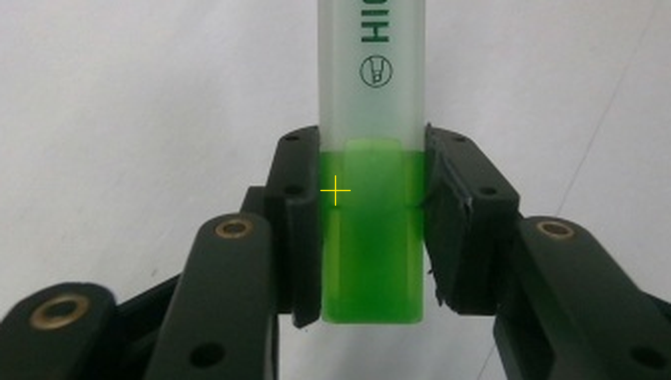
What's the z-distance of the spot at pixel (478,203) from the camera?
~0.078 m.
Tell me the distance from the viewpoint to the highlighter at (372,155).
~0.090 m.
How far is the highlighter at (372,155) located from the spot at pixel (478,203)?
~0.024 m.
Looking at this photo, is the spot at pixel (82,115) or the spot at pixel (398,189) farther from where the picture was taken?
The spot at pixel (82,115).
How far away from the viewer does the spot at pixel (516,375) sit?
~0.076 m.
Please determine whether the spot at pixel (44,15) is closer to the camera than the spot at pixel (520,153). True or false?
False.
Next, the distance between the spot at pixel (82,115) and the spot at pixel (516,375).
~0.189 m.
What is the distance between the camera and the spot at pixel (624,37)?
~0.186 m.
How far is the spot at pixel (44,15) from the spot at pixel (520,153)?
~0.219 m.
